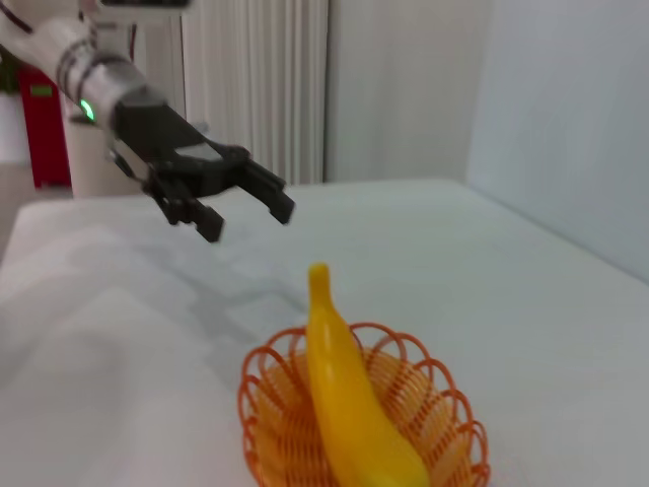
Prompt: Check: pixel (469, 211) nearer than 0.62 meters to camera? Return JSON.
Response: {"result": false}

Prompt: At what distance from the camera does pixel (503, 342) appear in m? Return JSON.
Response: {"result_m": 0.485}

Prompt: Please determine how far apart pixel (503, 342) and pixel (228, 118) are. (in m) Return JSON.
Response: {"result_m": 1.177}

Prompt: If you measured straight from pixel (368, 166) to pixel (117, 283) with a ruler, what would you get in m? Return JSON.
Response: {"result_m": 0.814}

